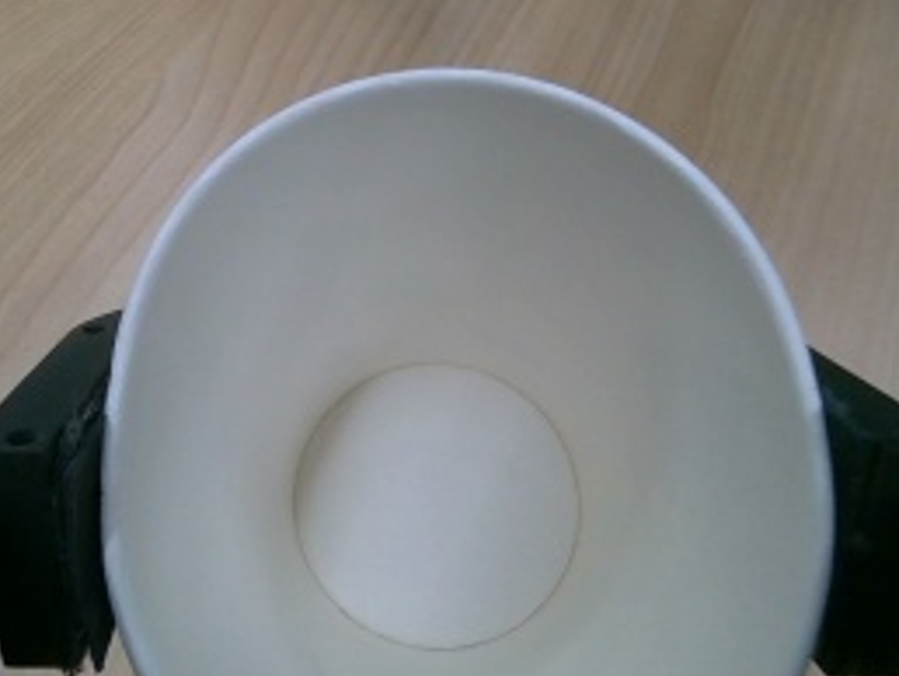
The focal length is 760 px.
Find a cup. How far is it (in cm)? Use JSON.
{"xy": [465, 433], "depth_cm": 12.7}
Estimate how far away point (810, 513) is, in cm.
6.8
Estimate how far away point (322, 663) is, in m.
0.09
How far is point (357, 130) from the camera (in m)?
0.08
